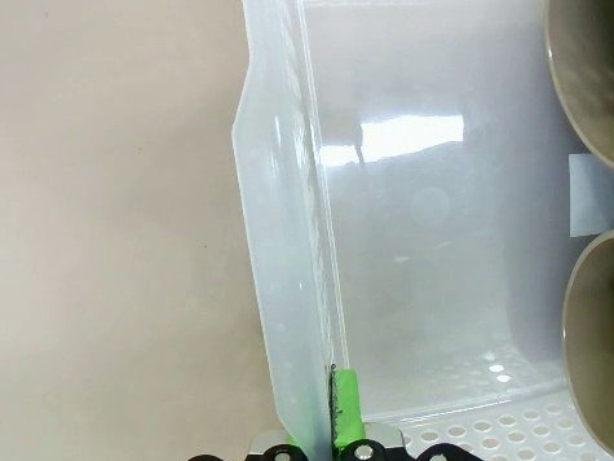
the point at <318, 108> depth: 0.180 meters
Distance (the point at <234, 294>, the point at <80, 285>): 0.079 meters
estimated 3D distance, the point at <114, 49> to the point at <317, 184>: 0.112 meters
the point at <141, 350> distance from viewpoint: 0.215 meters
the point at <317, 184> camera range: 0.184 meters
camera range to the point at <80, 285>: 0.211 meters
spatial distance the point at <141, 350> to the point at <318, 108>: 0.141 meters
